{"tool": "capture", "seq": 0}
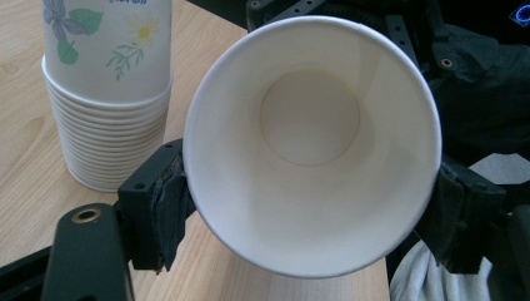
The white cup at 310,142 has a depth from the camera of 0.140 m.
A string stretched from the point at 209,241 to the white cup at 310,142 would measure 0.131 m.
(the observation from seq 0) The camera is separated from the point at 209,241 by 0.220 m.
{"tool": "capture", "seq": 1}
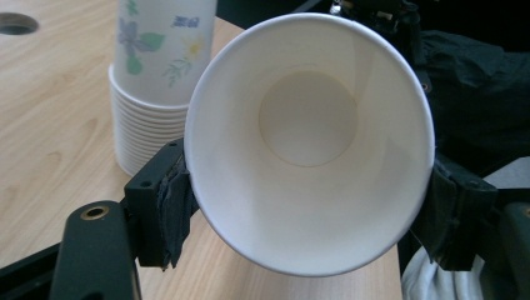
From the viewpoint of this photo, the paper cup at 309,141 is 0.139 m away.
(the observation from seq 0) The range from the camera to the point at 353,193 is 0.103 m.
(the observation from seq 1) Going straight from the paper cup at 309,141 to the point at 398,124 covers 0.054 m.
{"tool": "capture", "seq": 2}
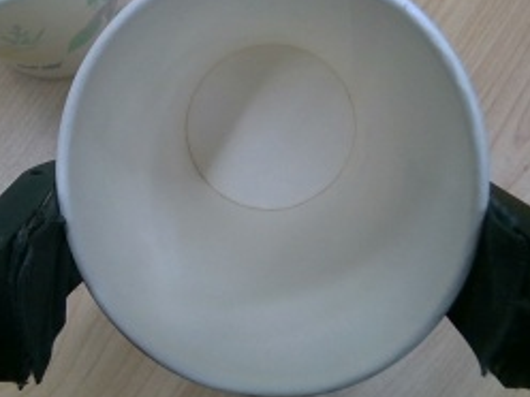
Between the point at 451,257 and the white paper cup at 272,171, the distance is 0.064 m.
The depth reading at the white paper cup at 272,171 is 0.141 m.
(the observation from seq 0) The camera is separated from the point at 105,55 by 0.133 m.
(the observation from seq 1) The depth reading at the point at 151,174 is 0.074 m.
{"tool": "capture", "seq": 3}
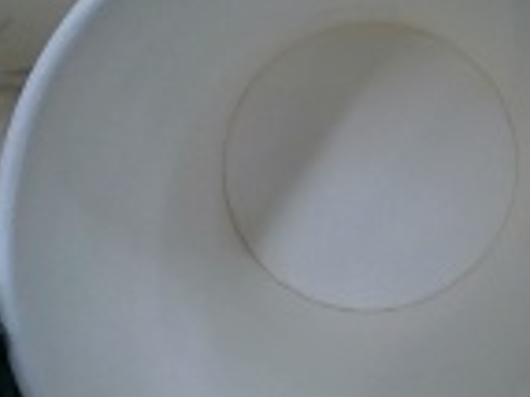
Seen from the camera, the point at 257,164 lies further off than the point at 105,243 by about 0.048 m.
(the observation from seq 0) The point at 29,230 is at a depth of 0.181 m.
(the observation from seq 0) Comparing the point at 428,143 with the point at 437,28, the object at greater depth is the point at 437,28.
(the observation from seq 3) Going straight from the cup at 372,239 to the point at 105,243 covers 0.059 m.
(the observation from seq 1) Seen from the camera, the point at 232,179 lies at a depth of 0.104 m.
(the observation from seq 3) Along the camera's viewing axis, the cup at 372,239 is 0.143 m out.
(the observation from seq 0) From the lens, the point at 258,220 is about 0.095 m away.
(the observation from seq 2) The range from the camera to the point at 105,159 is 0.090 m.
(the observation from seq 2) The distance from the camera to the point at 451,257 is 0.088 m.
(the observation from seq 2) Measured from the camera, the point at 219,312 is 0.095 m away.
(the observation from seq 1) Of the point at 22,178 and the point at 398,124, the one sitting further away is the point at 22,178.
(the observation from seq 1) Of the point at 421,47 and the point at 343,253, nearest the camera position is the point at 343,253.
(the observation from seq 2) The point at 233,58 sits 0.124 m from the camera.
